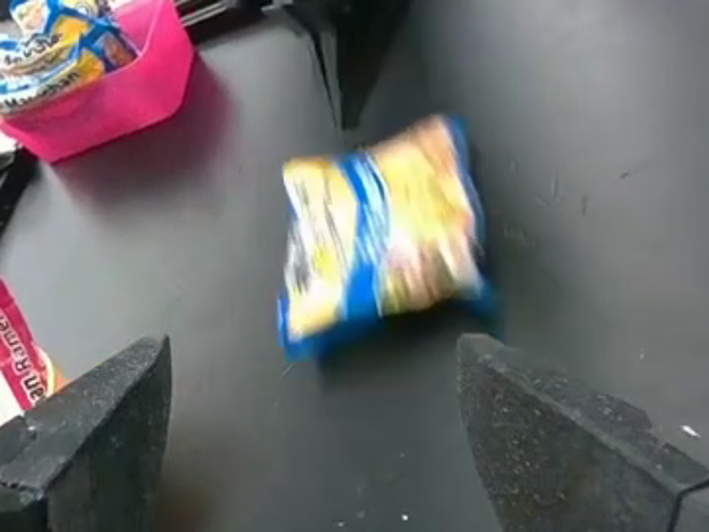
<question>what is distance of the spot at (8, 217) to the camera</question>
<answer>57.9 cm.</answer>
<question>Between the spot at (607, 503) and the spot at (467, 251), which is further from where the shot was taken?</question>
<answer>The spot at (467, 251).</answer>
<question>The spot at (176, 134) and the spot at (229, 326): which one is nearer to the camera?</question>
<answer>The spot at (229, 326).</answer>
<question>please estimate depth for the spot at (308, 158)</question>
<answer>45.2 cm.</answer>
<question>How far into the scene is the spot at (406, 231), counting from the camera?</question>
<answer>33.2 cm.</answer>
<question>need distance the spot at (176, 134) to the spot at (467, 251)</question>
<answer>32.4 cm.</answer>
